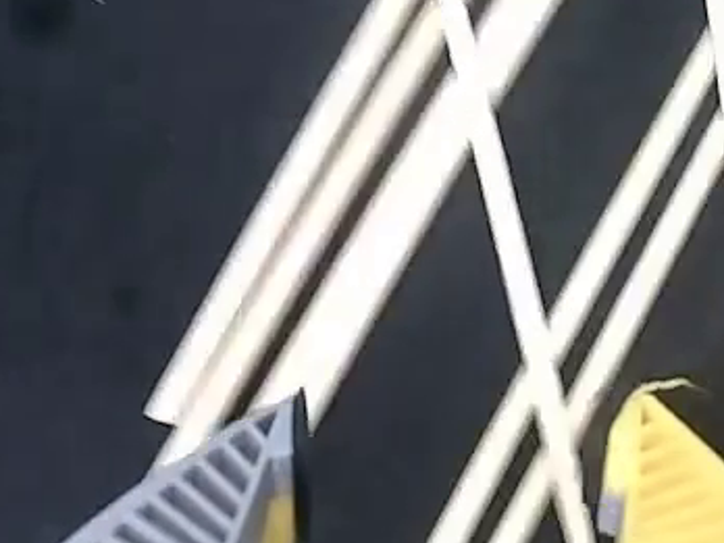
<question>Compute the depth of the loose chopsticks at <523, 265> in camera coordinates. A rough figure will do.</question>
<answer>21 centimeters.</answer>
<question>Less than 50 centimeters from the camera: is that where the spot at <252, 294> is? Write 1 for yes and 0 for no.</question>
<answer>1</answer>
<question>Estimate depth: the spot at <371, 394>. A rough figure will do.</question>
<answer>21 centimeters.</answer>
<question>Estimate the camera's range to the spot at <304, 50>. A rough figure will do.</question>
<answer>23 centimeters.</answer>
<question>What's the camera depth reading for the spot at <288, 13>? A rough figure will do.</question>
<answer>23 centimeters.</answer>
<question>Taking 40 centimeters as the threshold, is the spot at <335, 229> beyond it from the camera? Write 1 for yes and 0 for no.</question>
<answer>0</answer>
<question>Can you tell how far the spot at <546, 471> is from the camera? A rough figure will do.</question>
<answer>20 centimeters.</answer>
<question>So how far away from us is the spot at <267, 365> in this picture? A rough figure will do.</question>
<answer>21 centimeters.</answer>
